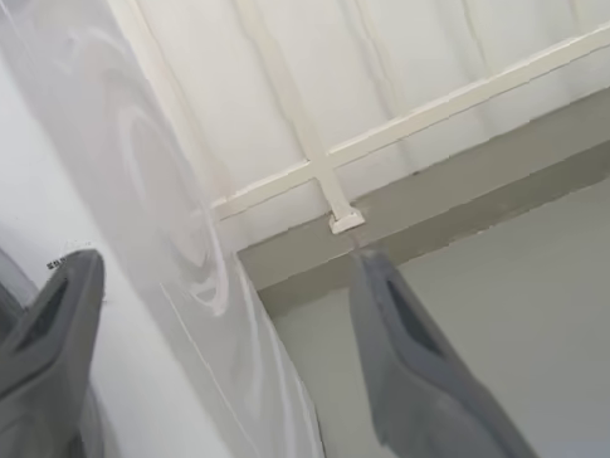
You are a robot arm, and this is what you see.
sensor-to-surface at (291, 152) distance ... 122.0 cm
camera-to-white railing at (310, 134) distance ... 115.9 cm
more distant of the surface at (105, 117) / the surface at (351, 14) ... the surface at (351, 14)
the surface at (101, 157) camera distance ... 44.0 cm
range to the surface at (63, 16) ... 48.3 cm
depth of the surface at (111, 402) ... 42.3 cm
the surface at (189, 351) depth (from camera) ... 45.4 cm
